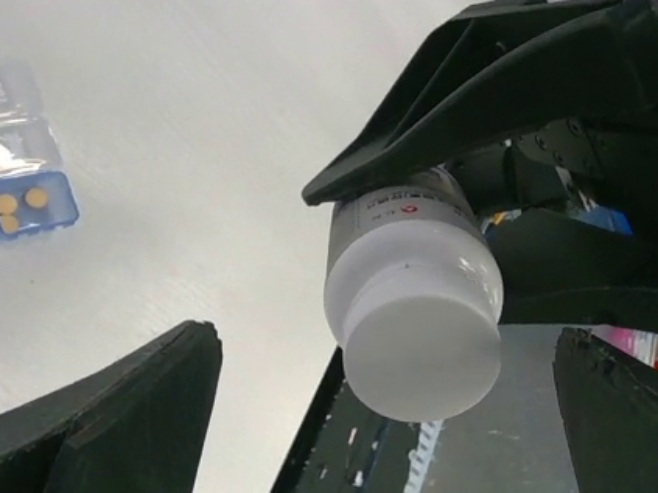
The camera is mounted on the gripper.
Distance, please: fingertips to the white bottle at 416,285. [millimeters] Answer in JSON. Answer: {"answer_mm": 16}
